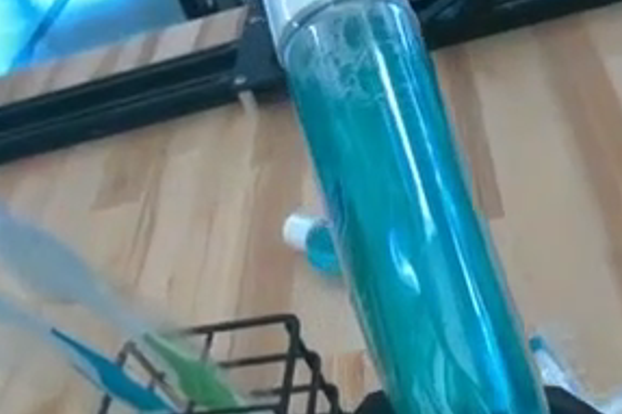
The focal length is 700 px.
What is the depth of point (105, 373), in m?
0.235
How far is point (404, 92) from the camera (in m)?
0.097
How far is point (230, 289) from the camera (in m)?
0.432
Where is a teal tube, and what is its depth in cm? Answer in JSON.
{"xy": [425, 278], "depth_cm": 9.0}
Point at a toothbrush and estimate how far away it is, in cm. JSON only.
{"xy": [20, 243], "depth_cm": 18.1}
